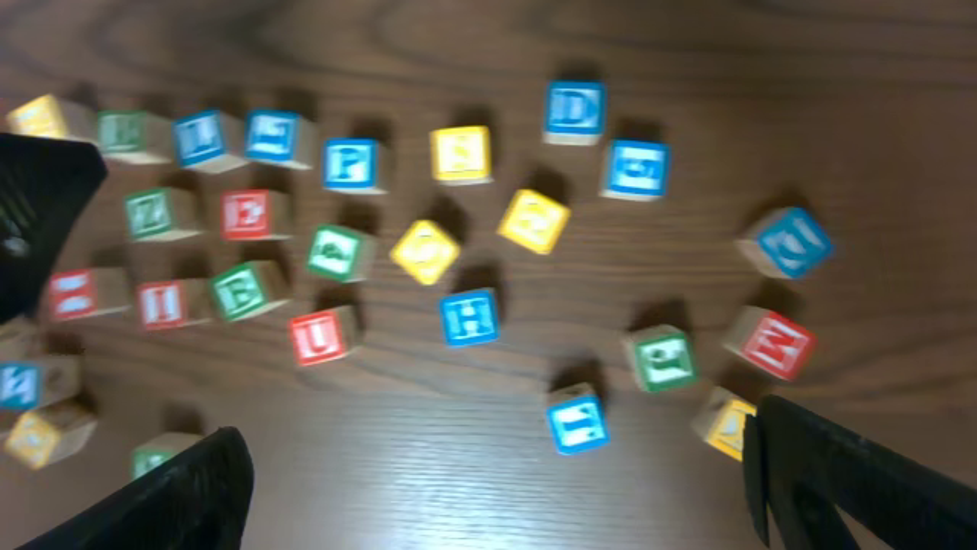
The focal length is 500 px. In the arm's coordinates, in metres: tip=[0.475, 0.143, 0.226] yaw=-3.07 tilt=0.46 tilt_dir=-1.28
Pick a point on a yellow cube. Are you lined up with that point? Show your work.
Yellow cube: pixel (425, 251)
Spot straight below the gripper: (523, 332)
Gap right in the image ≈ -0.059 m
Gap up in the image ≈ 0.050 m
Image right, in the arm's axes = (cos(yaw), sin(yaw)) = (cos(-3.07), sin(-3.07)) = (-0.997, -0.072)
Image up, in the arm's axes = (-sin(yaw), cos(yaw)) = (0.072, -0.997)
Move = gap right × image right + gap up × image up = -0.059 × (-0.997, -0.072) + 0.050 × (0.072, -0.997) = (0.062, -0.046) m
Target = tip + move = (0.475, 0.143) + (0.062, -0.046) = (0.537, 0.097) m
Length of the move = √(0.062² + (-0.046)²) = 0.077 m
Lined up (within 0.02 m)? 0.077 ≥ 0.02, so no
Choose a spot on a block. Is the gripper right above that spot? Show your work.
Block: pixel (785, 243)
Spot straight below the gripper: (523, 332)
Gap right in the image ≈ 0.147 m
Gap up in the image ≈ 0.056 m
Image right, in the arm's axes = (cos(yaw), sin(yaw)) = (cos(-3.07), sin(-3.07)) = (-0.997, -0.072)
Image up, in the arm's axes = (-sin(yaw), cos(yaw)) = (0.072, -0.997)
Move = gap right × image right + gap up × image up = 0.147 × (-0.997, -0.072) + 0.056 × (0.072, -0.997) = (-0.143, -0.066) m
Target = tip + move = (0.475, 0.143) + (-0.143, -0.066) = (0.332, 0.077) m
Length of the move = √((-0.143)² + (-0.066)²) = 0.157 m
Lined up (within 0.02 m)? 0.157 ≥ 0.02, so no
